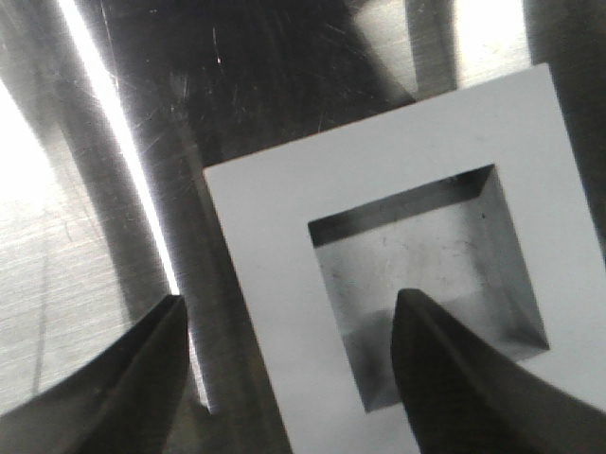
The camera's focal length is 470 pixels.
Prompt: Would you say the end effector should go up or down, in its camera view, to point directly at the square pocket @ (426,246)?
Response: up

Prompt: How far to the left or right of where the gripper is pointing is the square pocket @ (426,246) (millimeters)? Digits only. Count left as positive.
Response: -39

Prompt: How far does the TCP still need to travel forward to reach the level of the square pocket @ (426,246) (millimeters)? Digits only.
Response: 22

